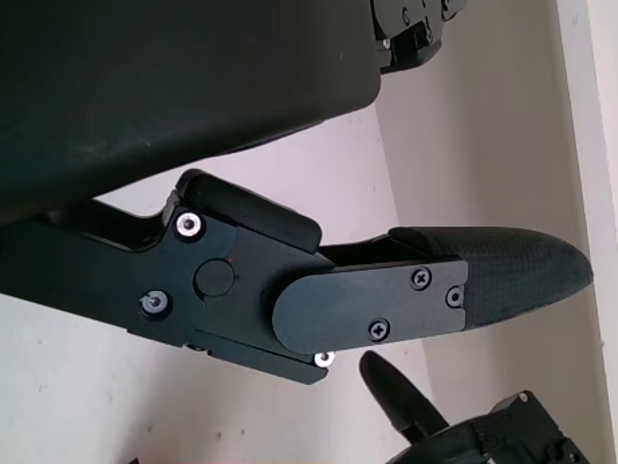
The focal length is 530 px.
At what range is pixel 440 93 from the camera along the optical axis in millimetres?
459

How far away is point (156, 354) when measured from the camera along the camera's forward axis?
23.1cm

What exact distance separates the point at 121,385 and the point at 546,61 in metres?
0.394

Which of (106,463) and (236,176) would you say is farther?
(236,176)

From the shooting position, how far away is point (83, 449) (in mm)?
195

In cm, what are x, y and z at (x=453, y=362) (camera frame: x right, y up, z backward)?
(15.7, -14.2, -56.7)

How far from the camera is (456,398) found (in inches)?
22.98

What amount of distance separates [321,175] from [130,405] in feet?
0.696

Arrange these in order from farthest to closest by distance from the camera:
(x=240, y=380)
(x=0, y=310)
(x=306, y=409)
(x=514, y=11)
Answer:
(x=514, y=11) > (x=306, y=409) > (x=240, y=380) > (x=0, y=310)

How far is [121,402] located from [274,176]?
0.525ft

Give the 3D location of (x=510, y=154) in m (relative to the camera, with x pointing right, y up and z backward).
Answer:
(0.180, 0.069, -0.460)

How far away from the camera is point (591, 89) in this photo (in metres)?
0.415

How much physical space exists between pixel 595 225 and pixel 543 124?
0.103 m

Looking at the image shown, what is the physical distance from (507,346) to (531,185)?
17.8cm

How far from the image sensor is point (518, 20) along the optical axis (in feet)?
1.357

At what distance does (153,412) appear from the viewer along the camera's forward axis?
0.742ft

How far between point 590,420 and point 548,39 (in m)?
0.393

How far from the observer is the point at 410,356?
0.532m

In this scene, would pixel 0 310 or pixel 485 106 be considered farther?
pixel 485 106

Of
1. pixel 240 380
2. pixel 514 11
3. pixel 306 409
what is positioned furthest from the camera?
pixel 514 11

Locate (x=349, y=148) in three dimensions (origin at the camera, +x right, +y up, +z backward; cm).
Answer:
(3.3, 6.9, -42.7)

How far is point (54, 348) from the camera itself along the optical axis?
0.621 ft

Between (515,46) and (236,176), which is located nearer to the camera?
(236,176)
